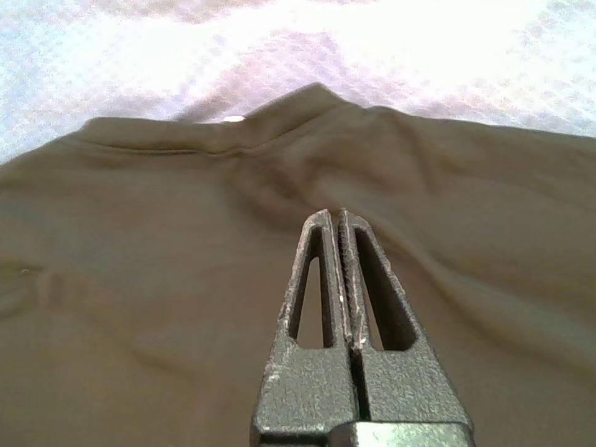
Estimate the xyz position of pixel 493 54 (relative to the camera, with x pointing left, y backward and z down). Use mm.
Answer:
(-108, -217, -93)

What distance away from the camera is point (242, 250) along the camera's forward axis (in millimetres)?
244

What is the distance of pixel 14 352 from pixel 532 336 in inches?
12.72

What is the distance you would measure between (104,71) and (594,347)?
1.098 feet

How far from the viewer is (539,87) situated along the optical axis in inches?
8.29

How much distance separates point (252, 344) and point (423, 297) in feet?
0.330

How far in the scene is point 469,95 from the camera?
0.725 feet

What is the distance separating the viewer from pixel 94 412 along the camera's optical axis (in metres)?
0.256

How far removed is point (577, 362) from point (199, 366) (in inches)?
7.92

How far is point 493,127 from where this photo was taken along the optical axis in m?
0.218

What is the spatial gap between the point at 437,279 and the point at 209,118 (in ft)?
0.562

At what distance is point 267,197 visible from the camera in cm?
24.8

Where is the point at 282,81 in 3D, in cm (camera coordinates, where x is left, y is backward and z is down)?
(1.0, -24.8, -8.9)

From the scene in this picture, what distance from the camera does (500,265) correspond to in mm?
202

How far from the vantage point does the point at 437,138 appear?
226 millimetres

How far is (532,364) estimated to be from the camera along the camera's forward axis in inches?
7.70

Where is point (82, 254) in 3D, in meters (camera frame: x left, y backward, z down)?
(0.144, -0.268, 0.021)

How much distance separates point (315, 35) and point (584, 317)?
8.40 inches
